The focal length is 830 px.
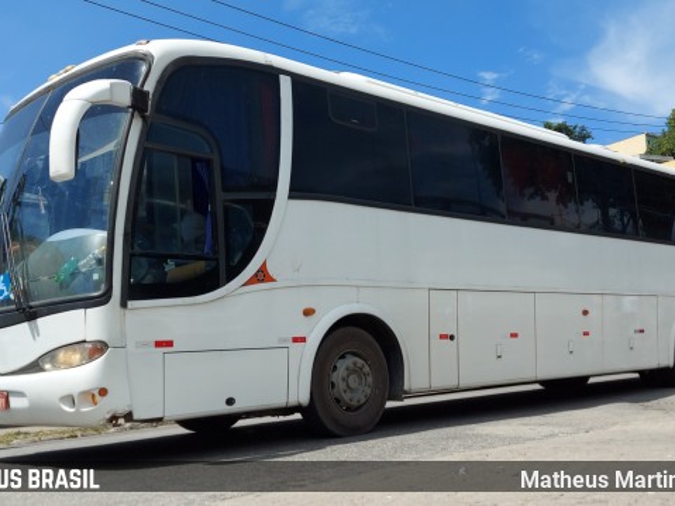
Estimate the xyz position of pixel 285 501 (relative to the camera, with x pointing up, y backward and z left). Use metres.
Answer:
(-1.56, -5.21, 0.33)

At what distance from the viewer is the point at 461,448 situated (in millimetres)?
7181

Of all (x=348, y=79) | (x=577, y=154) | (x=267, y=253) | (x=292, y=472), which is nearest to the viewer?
(x=292, y=472)

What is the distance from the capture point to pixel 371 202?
8.46 metres

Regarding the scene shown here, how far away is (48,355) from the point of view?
634cm

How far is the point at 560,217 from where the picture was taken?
11151 millimetres

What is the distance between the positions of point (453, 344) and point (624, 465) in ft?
10.8

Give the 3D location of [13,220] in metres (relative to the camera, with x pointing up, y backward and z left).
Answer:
(0.27, -6.88, 2.70)

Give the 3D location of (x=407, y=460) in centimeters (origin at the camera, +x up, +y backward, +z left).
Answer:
(-165, -658, -56)

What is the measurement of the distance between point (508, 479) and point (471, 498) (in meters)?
0.62

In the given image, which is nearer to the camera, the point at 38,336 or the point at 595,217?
the point at 38,336

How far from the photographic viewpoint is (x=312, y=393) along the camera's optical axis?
7.61 meters

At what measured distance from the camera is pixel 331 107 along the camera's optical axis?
8297mm

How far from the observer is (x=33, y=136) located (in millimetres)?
7201

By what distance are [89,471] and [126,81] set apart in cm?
314

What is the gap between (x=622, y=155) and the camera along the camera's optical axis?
1279 cm

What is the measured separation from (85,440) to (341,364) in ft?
12.8

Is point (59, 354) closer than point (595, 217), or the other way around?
point (59, 354)

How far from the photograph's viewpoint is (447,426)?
29.3 ft

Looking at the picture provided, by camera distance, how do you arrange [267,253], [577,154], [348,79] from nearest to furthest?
[267,253] → [348,79] → [577,154]

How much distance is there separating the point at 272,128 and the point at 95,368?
2.75m

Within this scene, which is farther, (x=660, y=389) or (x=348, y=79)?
(x=660, y=389)

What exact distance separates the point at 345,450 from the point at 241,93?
328 cm
